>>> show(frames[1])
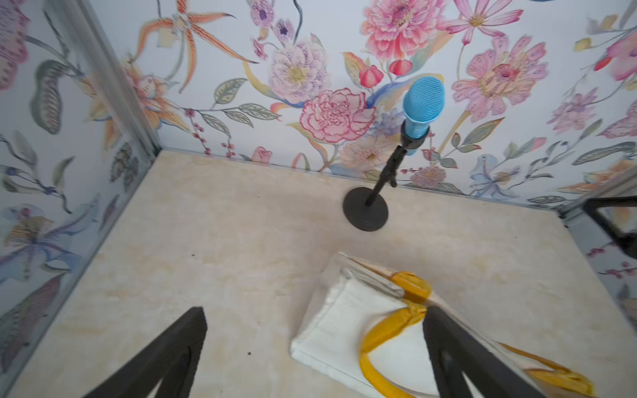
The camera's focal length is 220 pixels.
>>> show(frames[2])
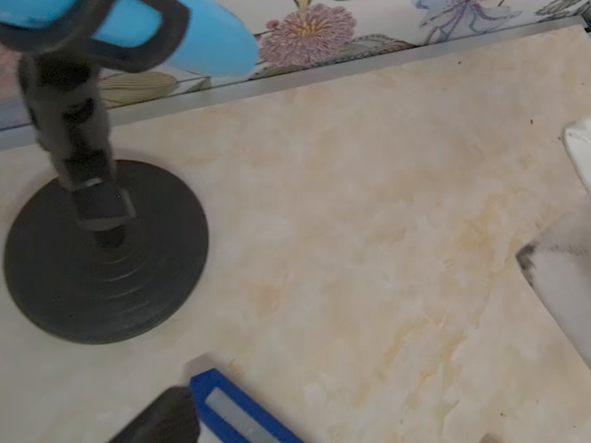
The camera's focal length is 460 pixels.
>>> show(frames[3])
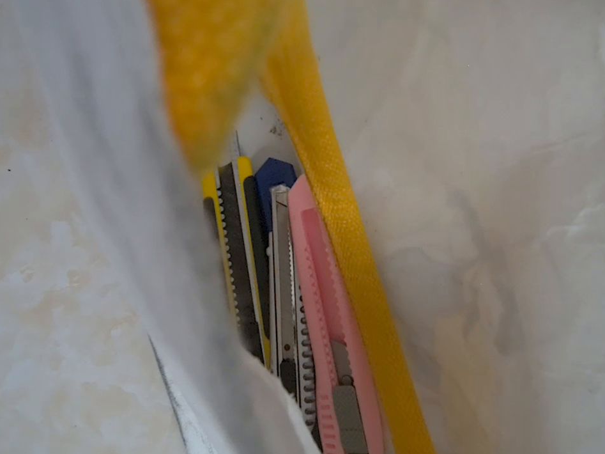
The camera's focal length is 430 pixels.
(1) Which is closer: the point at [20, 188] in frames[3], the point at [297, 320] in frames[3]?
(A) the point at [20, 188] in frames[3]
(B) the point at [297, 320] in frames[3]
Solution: B
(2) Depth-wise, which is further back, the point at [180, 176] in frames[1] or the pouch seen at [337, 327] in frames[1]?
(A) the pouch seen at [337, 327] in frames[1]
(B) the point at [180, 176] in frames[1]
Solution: B
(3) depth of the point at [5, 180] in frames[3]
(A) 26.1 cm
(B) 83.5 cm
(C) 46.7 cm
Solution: A
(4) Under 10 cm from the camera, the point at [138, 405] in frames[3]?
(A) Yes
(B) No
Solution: B
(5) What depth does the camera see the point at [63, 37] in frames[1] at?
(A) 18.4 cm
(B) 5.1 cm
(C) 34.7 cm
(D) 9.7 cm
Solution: C
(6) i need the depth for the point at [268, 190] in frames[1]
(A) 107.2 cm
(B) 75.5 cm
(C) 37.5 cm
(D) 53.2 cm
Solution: D
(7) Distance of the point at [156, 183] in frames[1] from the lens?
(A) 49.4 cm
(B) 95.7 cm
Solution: A
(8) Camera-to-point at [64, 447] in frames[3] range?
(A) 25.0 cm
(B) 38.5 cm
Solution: A
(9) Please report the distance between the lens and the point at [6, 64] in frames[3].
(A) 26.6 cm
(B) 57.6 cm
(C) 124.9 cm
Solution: A
